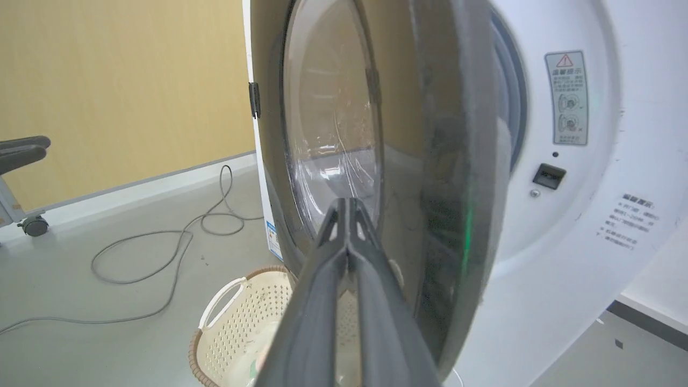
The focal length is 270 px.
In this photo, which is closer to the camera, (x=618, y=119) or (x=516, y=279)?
(x=618, y=119)

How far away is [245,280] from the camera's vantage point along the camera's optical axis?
0.53 meters

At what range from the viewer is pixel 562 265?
0.26 m

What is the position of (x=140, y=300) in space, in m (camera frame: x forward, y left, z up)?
(0.639, 0.510, -0.273)

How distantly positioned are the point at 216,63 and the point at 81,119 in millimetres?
467

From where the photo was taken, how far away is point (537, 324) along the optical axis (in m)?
0.30

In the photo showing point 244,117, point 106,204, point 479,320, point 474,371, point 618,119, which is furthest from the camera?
point 244,117

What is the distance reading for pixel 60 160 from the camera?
0.77m

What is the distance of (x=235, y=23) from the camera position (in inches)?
37.69

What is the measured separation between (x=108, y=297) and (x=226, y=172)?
2.173ft

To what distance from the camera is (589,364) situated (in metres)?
0.56

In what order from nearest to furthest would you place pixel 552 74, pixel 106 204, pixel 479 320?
pixel 552 74 < pixel 479 320 < pixel 106 204

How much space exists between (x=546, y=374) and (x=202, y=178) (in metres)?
1.28

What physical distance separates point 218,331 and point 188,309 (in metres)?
0.22

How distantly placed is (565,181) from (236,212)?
948 mm

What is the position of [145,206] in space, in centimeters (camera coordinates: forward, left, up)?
(96.1, 73.8, -5.7)

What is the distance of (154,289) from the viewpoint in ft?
2.20

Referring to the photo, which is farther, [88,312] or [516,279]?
[88,312]

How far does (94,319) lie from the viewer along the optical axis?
582 millimetres

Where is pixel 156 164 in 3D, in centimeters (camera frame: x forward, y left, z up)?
(97.3, 70.5, 10.1)

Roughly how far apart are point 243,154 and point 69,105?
0.60m

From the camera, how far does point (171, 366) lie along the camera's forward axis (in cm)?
51.9
